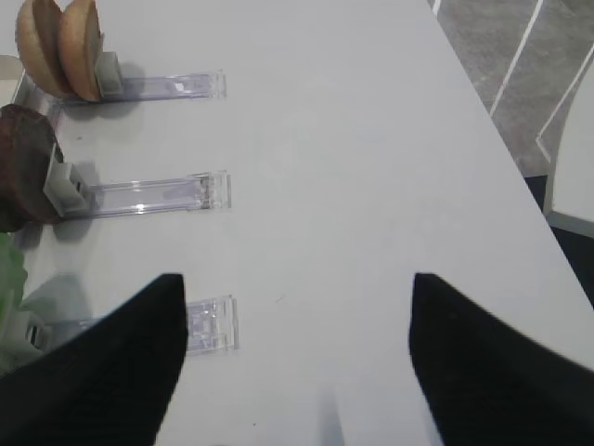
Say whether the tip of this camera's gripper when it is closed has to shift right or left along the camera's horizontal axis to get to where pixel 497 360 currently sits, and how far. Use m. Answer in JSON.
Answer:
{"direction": "right", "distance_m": 0.034}

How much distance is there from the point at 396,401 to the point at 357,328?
50 millimetres

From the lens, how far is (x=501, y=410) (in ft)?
0.246

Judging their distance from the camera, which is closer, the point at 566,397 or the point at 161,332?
the point at 566,397

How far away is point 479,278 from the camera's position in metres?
0.339

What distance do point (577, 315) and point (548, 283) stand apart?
2.8 centimetres

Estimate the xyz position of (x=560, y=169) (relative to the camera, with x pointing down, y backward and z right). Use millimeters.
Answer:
(-36, -421, 240)

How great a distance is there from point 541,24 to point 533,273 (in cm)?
192.1

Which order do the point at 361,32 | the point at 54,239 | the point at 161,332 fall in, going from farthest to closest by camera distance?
1. the point at 361,32
2. the point at 54,239
3. the point at 161,332

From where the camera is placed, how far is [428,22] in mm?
540

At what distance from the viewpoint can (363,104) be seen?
1.474 ft

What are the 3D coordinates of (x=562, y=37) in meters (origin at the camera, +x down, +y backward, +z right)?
(-0.696, -1.856, 1.070)

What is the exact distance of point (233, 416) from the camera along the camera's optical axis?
27.2cm

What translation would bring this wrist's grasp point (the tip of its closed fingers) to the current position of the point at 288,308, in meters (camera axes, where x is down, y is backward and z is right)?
(0.043, -0.189, -0.007)

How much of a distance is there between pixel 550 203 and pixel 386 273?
0.590 ft

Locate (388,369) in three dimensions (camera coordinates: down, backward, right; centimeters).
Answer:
(10.3, -29.3, 5.7)

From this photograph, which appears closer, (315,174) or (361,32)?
(315,174)

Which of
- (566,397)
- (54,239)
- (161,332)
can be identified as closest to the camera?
(566,397)

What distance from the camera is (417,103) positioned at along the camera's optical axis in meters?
0.456

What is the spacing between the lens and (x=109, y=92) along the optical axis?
0.417 metres

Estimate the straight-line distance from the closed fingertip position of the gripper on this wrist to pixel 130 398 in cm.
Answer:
5.0

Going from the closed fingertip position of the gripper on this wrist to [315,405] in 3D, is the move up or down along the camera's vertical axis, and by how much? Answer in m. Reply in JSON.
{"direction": "down", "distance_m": 0.095}

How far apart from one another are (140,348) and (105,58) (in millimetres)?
381

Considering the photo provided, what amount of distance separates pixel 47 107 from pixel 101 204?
128 mm

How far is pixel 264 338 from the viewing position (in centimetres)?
29.8

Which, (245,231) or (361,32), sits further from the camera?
(361,32)

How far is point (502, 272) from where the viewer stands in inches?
13.49
